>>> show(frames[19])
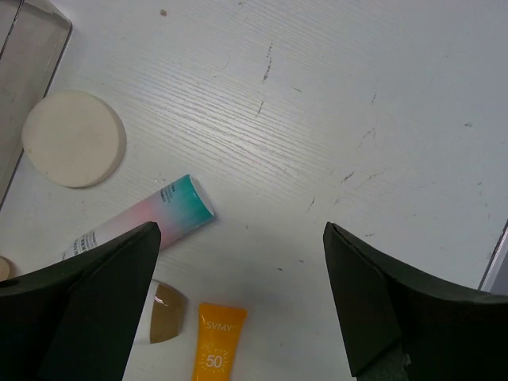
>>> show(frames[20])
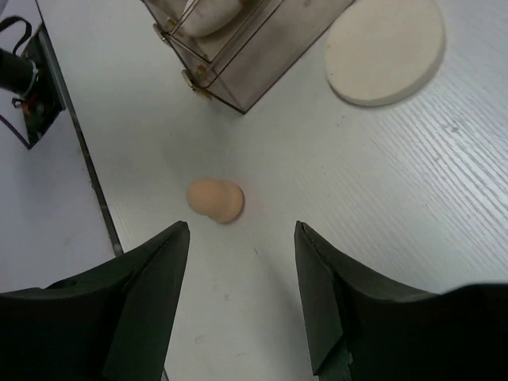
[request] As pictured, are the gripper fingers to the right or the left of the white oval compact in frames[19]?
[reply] right
